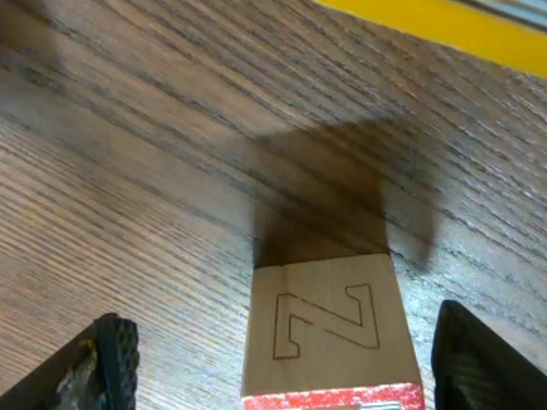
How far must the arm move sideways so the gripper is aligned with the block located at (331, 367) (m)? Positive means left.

-0.011

